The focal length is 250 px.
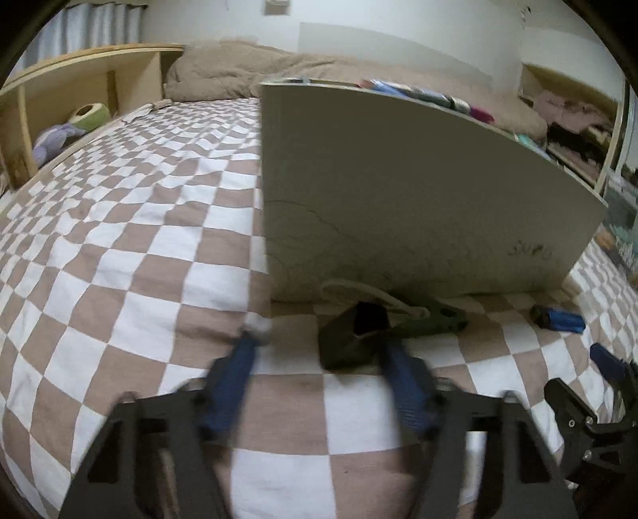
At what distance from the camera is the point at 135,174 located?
0.245 metres

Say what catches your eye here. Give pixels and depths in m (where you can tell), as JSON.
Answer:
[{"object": "soft toy", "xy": [56, 137]}, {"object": "pale cord", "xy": [359, 289]}, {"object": "black clip", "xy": [353, 337], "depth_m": 0.098}]

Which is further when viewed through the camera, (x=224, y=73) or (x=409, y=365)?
(x=224, y=73)

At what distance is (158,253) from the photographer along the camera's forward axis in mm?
147

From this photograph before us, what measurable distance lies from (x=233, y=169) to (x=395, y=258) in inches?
8.91

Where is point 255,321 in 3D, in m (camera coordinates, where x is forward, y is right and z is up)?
(0.124, -0.032, -0.025)

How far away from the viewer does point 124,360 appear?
0.288 feet

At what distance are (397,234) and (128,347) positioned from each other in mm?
146

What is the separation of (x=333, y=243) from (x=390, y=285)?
4.7cm

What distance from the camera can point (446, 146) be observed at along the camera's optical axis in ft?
0.256

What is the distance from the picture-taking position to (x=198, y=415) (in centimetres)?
6.4

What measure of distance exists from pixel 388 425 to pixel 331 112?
0.407 feet

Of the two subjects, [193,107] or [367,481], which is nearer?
[367,481]

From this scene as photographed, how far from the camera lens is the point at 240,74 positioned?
0.672 meters

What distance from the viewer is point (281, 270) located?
0.409 ft

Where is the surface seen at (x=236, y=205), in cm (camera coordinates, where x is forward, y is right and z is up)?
(20.5, -7.1, 6.0)

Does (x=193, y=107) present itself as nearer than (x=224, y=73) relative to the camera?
Yes

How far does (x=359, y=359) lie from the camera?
106 millimetres
